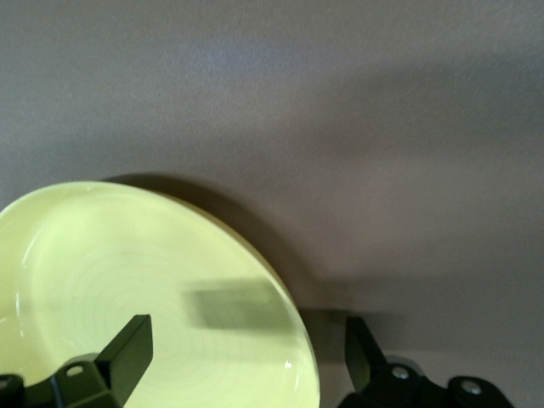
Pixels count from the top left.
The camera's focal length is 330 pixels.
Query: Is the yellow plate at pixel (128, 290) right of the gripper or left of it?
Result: Left, as far as I can tell.
